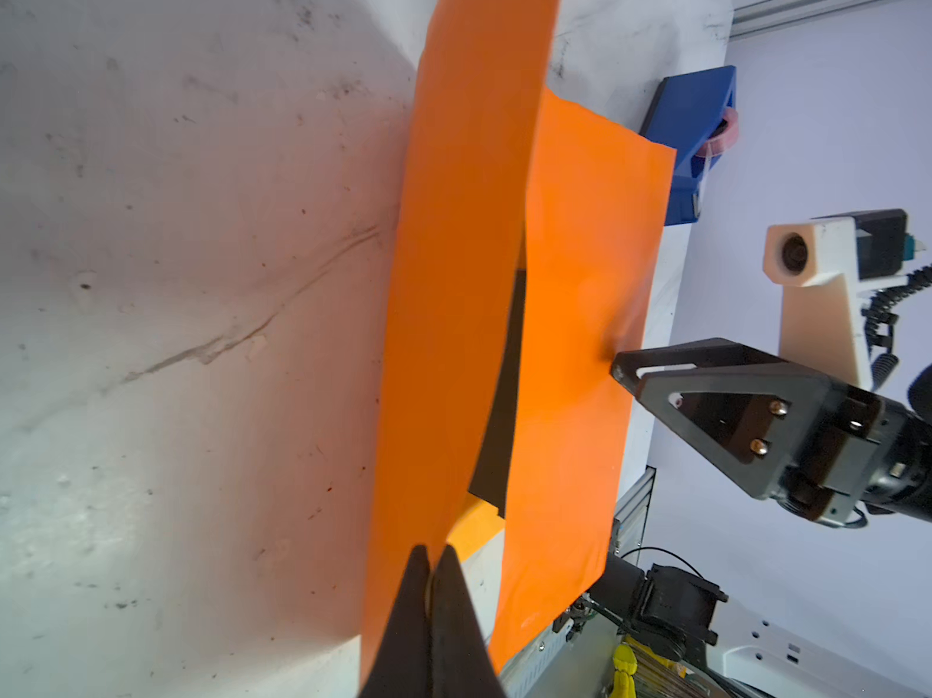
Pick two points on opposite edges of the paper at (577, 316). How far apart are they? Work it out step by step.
Physical size: about 27.7 cm
Edge pixels: (528, 642), (607, 121)
Size in the image = sqrt((607 - 528)^2 + (642 - 121)^2) = 527 px
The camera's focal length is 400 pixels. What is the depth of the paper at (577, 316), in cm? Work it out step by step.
Distance = focal length * physical size / size in the image = 400 * 27.7 / 527 = 21.0 cm
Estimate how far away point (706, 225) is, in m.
0.689
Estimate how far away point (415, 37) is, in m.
0.189
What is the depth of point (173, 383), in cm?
14.1
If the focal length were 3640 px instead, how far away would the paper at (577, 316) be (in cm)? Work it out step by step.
Distance = focal length * physical size / size in the image = 3640 * 27.7 / 527 = 191.3 cm
